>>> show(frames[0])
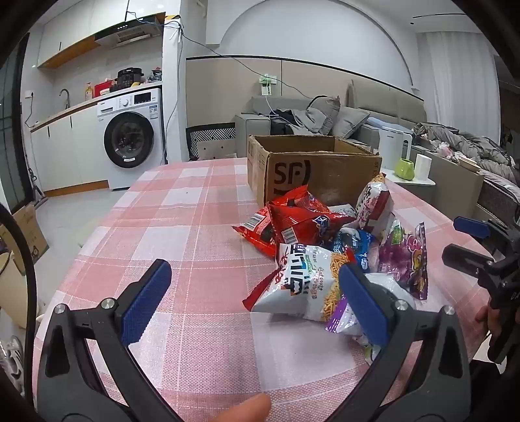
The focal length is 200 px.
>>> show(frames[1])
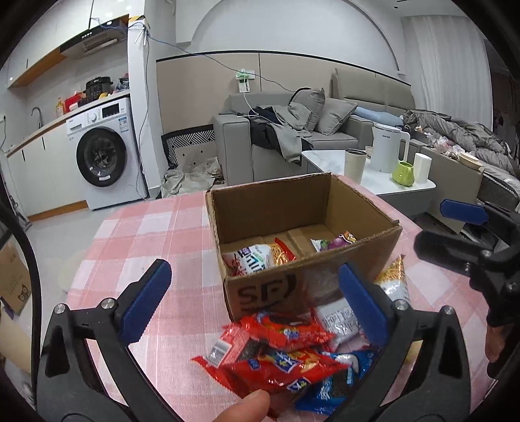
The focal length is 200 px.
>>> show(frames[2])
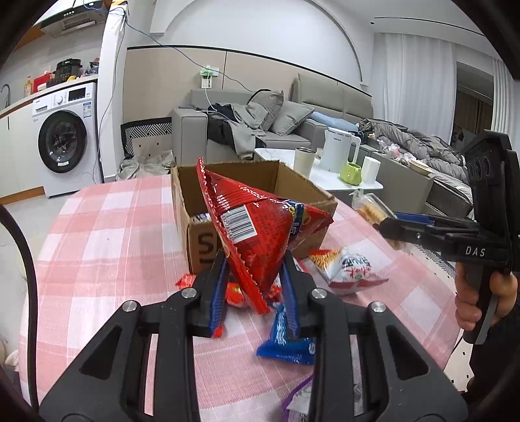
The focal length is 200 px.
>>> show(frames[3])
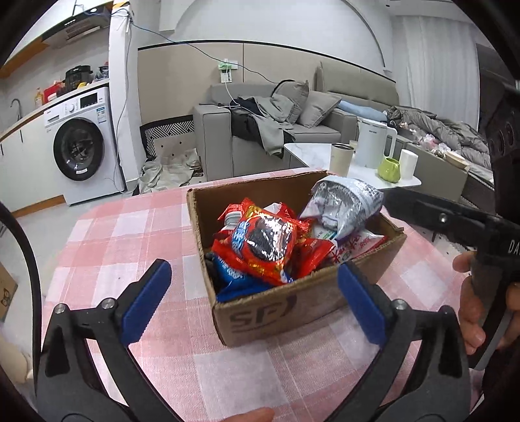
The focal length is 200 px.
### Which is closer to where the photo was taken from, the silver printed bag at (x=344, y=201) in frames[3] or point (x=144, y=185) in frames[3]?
the silver printed bag at (x=344, y=201) in frames[3]

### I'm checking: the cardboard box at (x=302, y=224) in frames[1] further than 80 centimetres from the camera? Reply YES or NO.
NO

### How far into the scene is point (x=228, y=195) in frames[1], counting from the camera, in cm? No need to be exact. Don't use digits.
thirty-three centimetres

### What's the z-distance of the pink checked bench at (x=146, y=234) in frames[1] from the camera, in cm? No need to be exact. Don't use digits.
forty-three centimetres

